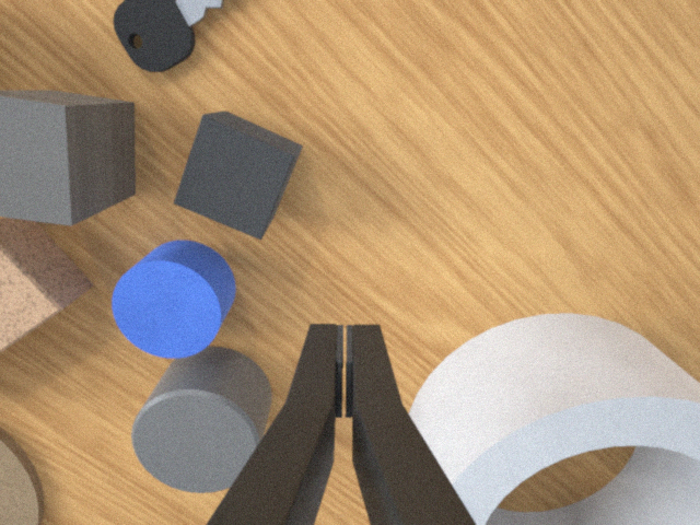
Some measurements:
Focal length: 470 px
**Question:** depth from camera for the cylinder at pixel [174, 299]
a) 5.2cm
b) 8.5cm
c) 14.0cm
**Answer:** c) 14.0cm

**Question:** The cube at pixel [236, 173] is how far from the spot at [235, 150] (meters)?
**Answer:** 0.006m

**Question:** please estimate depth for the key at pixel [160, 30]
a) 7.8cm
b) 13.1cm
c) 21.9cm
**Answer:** b) 13.1cm

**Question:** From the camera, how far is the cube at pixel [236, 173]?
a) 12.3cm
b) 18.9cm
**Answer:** a) 12.3cm

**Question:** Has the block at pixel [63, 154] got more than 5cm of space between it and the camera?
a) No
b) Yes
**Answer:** b) Yes

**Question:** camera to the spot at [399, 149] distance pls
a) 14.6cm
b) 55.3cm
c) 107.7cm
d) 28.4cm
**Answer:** a) 14.6cm

